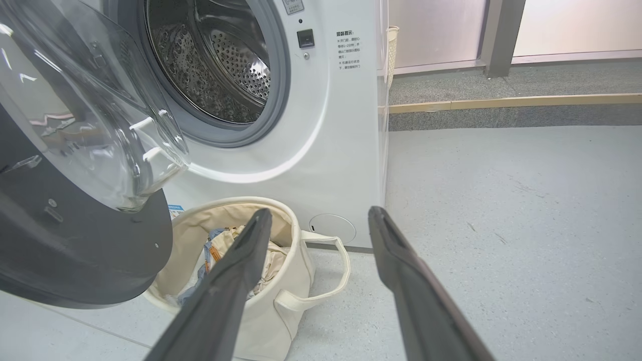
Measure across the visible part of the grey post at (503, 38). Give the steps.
Physical span ~ 12.3 cm
Edges: (484, 35), (516, 40)
Span in the image = sqrt((516 - 484)**2 + (40 - 35)**2) = 32 px
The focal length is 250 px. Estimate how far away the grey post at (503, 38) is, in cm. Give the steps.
Distance = focal length * physical span / span in the image = 250 * 12.3 / 32 = 96.1 cm
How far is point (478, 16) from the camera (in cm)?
104.5
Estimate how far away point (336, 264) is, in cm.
60.6
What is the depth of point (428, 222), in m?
0.671
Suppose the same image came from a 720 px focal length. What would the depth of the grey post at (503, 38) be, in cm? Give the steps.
Distance = focal length * physical span / span in the image = 720 * 12.3 / 32 = 276.8 cm
